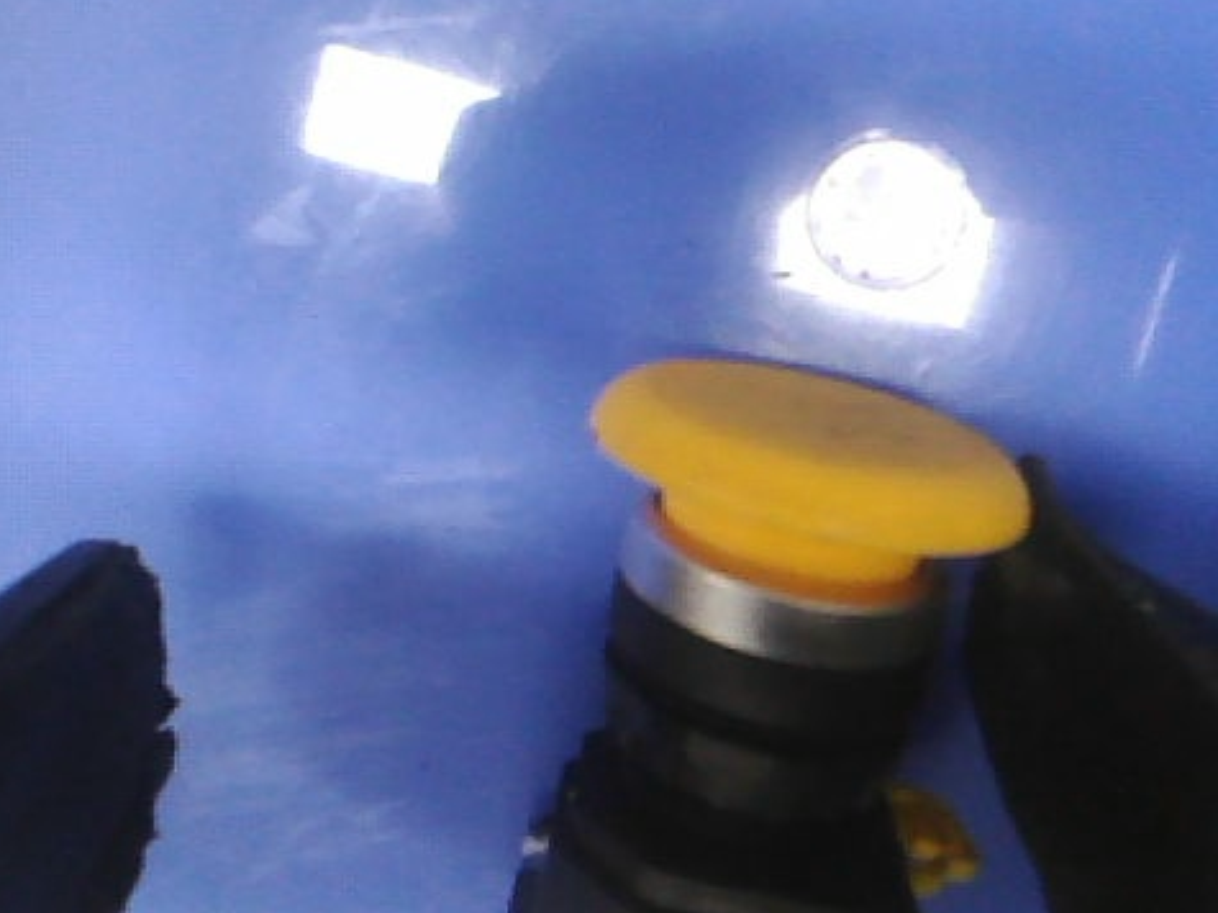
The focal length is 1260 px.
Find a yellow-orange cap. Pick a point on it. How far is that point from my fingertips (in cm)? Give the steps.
Where the fingertips would meet: pixel (561, 690), depth: about 11.6 cm
Yellow-orange cap: pixel (806, 483), depth: about 9.9 cm
Forward = object depth - fingertip depth = 9.9 - 11.6 = -1.7 cm
Right of the fingertips: about 1.9 cm
Down from the fingertips: about -2.1 cm
Straight-line distance = sqrt(forward^2 + right^2 + down^2) = sqrt((-1.7)^2 + 1.9^2 + (-2.1)^2) = 3.3 cm
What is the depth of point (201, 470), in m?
0.13
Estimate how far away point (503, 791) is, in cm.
13.2
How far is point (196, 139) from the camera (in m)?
0.13
